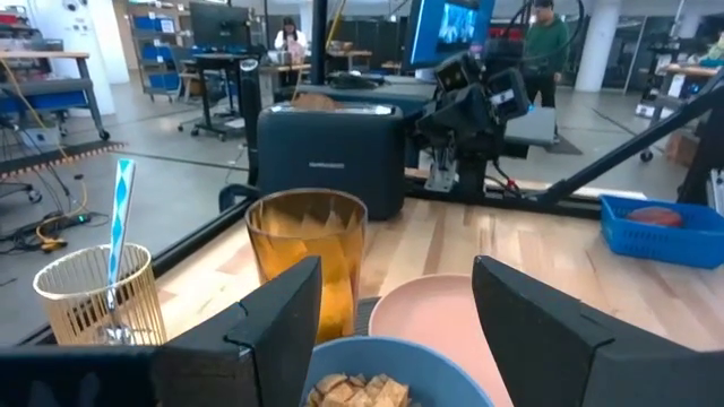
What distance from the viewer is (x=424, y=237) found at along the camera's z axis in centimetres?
58.3

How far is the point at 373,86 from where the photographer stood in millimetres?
1213

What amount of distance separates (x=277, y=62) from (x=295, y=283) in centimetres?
486.7

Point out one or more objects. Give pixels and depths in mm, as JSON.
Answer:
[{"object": "bowl", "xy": [436, 375], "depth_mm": 261}]

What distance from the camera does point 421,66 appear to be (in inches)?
38.84

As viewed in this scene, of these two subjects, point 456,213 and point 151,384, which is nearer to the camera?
point 151,384

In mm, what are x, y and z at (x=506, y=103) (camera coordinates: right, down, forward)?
(185, -137, 481)

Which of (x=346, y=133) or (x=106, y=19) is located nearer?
(x=346, y=133)

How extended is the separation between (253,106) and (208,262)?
8.561 feet

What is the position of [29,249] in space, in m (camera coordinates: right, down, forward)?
(-2.155, 0.268, 2.331)

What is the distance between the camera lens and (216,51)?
4207 millimetres

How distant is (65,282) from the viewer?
1.024 feet

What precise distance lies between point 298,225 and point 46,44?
17.846 ft

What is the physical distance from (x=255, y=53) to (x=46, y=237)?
2849 mm

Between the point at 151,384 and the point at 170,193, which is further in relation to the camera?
the point at 170,193

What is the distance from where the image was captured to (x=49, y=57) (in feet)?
12.777

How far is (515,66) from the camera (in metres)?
0.537

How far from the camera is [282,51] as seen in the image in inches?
176.69
